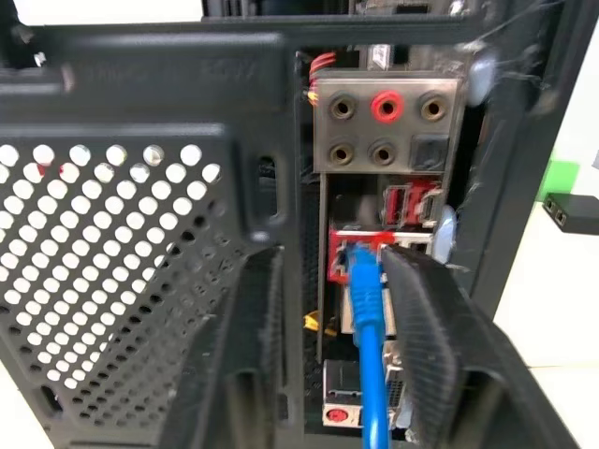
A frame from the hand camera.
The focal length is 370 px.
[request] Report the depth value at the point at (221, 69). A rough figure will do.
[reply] About 4 in from the camera.
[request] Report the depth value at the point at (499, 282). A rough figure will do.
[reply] About 5 in from the camera.
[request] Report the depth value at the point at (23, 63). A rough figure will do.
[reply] About 4 in from the camera.
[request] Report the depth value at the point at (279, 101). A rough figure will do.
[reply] About 4 in from the camera.
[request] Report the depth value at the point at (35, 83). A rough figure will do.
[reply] About 4 in from the camera.
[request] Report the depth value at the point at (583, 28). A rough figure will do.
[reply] About 3 in from the camera.
